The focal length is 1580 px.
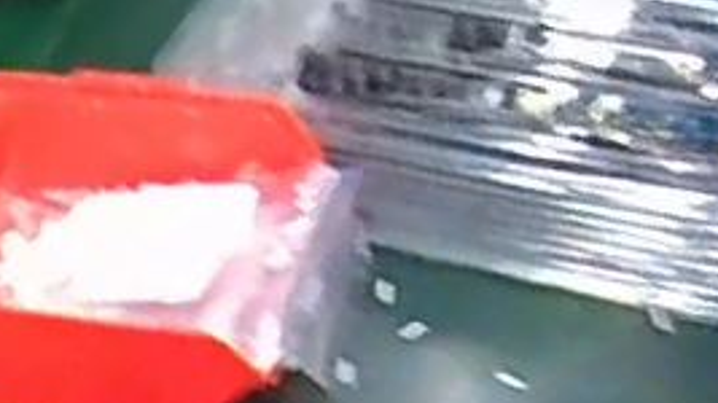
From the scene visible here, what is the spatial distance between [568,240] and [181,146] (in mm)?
156

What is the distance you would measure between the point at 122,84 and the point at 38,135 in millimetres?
42

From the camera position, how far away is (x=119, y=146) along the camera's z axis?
62.2 centimetres

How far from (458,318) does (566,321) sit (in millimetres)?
43

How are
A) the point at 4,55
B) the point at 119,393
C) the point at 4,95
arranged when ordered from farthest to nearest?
the point at 4,55 → the point at 4,95 → the point at 119,393

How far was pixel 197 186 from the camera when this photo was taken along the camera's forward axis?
24.52 inches

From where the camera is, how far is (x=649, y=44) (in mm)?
641

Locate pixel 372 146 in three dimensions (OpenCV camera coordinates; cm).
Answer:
(0.5, -2.1, 61.2)

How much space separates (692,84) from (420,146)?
113mm

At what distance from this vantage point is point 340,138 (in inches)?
24.16

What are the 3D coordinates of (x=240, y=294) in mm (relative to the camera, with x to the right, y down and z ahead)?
(-42, 33, 561)

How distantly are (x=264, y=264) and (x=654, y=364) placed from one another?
0.525 feet

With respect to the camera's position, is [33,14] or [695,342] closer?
[695,342]

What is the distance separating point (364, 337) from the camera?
23.52 inches

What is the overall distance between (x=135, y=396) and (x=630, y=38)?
24.9 cm

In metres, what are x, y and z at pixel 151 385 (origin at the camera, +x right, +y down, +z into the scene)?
(-0.070, 0.063, 0.545)

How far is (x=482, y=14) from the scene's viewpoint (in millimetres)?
656

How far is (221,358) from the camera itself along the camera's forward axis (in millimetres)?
531

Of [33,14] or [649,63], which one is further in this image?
[33,14]

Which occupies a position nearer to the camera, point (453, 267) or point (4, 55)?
point (453, 267)

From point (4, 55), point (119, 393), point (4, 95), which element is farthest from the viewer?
point (4, 55)

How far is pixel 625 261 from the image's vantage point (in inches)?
24.02

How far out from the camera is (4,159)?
627 millimetres
